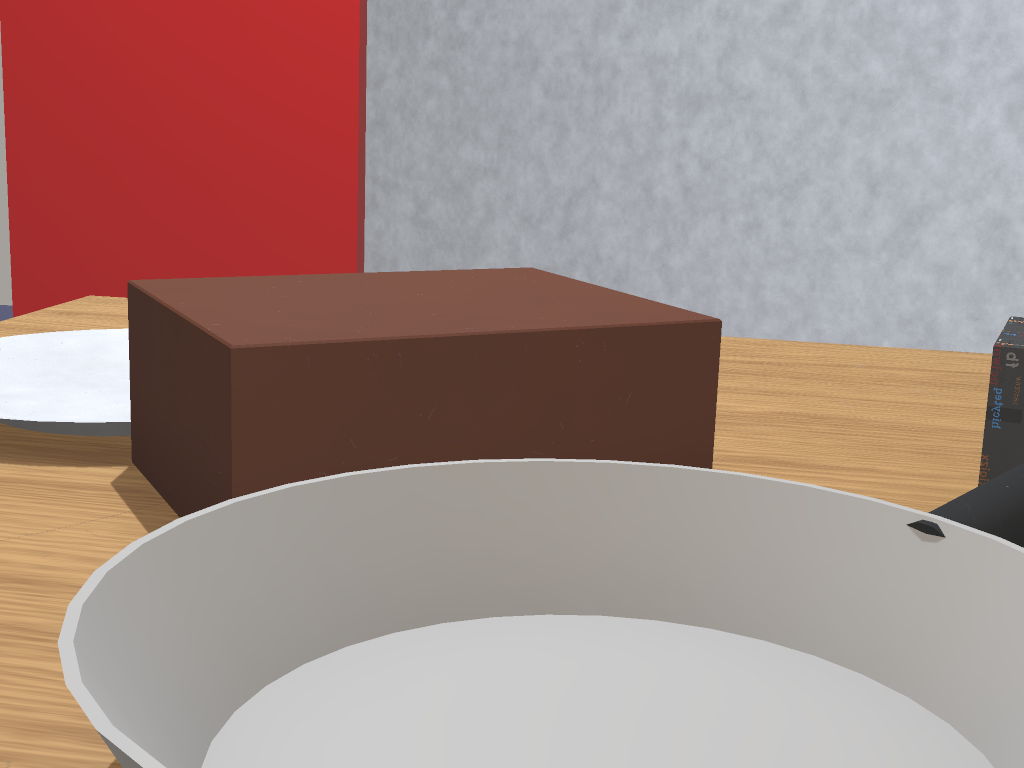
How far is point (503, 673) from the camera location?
1.207ft

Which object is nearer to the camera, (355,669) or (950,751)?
(950,751)

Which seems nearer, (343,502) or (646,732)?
(646,732)

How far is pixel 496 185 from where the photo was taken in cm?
426.0

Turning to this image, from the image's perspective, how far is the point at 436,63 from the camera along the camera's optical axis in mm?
4391

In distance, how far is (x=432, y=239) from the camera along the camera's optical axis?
4.510 metres

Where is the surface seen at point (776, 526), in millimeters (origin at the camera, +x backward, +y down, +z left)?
(-407, 42, -78)

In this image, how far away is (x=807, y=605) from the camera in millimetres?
393

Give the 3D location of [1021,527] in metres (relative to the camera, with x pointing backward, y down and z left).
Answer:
(-0.389, 0.041, -0.145)

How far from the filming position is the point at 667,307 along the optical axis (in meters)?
0.530

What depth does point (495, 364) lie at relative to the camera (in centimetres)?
46.7

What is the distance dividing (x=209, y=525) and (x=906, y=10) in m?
3.140

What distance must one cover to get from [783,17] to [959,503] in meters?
3.243

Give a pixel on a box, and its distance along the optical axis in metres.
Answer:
(406,376), 0.453 metres

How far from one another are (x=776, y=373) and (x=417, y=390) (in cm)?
39.4

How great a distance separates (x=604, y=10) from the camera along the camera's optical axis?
3.858 m

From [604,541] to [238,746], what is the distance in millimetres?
138

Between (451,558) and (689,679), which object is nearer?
(689,679)
